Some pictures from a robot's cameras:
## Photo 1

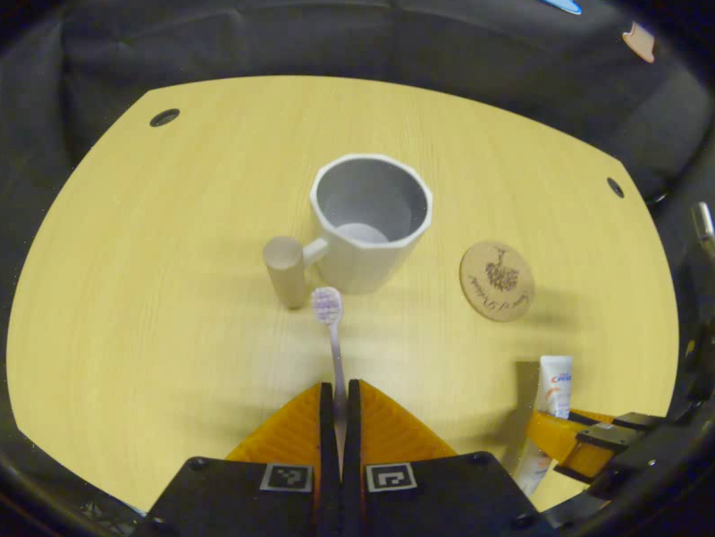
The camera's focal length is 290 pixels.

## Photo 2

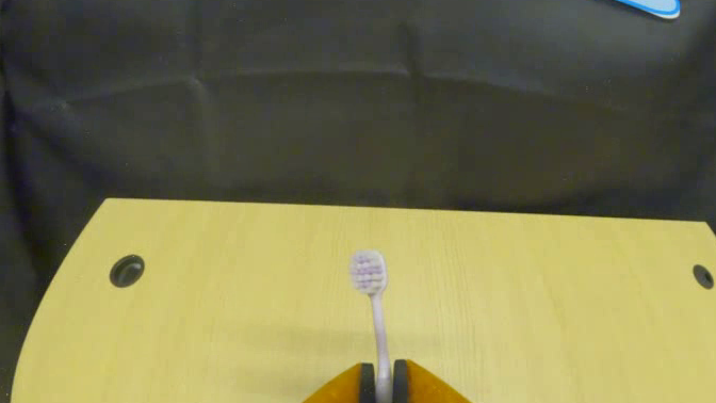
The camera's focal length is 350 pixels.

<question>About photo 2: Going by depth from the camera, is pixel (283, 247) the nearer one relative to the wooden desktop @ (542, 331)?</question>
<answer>no</answer>
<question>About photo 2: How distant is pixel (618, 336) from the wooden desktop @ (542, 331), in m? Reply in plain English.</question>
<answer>About 0.116 m apart.</answer>
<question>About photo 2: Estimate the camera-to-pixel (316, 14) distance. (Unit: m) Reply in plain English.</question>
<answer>The camera is 0.370 m from pixel (316, 14).</answer>
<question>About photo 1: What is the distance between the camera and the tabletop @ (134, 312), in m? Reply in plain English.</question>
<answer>Its depth is about 0.225 m.</answer>
